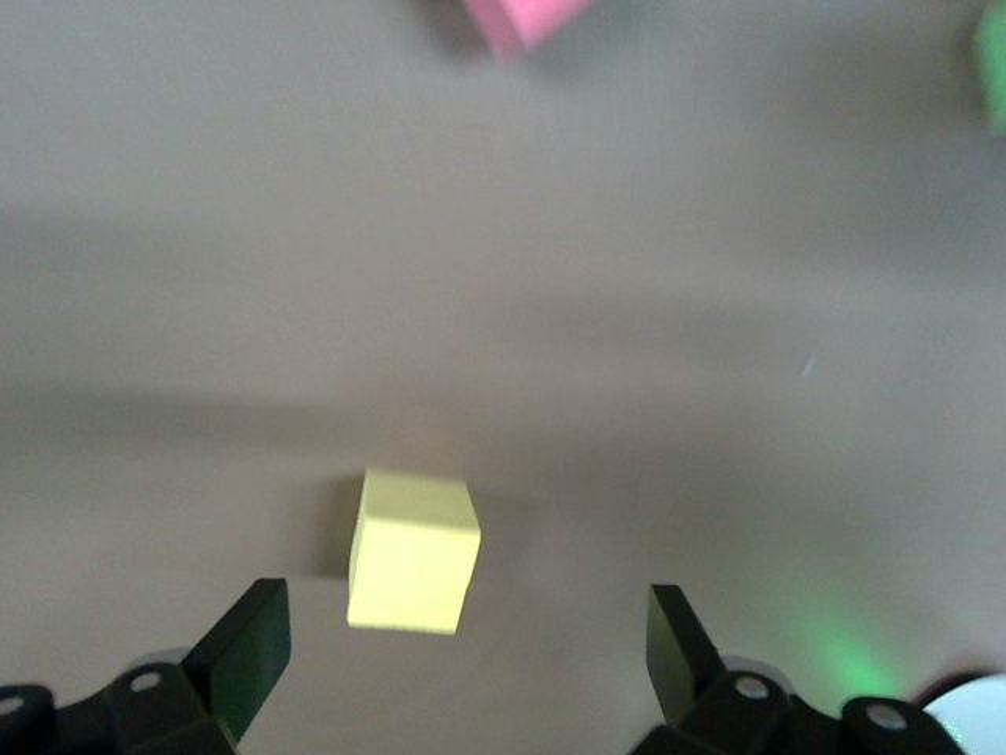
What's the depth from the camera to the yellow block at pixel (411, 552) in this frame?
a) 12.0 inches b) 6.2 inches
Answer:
a)
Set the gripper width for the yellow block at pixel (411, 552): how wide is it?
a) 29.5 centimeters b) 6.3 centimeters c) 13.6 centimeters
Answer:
b)
